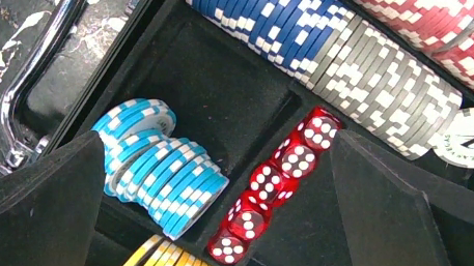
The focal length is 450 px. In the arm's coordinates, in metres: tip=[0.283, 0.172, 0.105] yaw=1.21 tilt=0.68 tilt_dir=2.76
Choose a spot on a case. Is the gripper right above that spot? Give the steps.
Case: pixel (176, 61)
Going straight down, the gripper lands at: (216, 87)
Error right in the picture ≈ -0.019 m
Error up in the picture ≈ 0.013 m
Picture right, in the arm's axes = (cos(yaw), sin(yaw)) = (cos(1.21), sin(1.21)) = (0.353, 0.936)
Picture up, in the arm's axes = (-sin(yaw), cos(yaw)) = (-0.936, 0.353)
Move = error right · picture right + error up · picture up = -0.019 · (0.353, 0.936) + 0.013 · (-0.936, 0.353) = (-0.019, -0.013) m
Goal = tip + move = (0.283, 0.172) + (-0.019, -0.013) = (0.264, 0.159) m
Distance to move = √((-0.019)² + (-0.013)²) = 0.023 m
Lined up (within 0.02 m)? 0.023 ≥ 0.02, so no
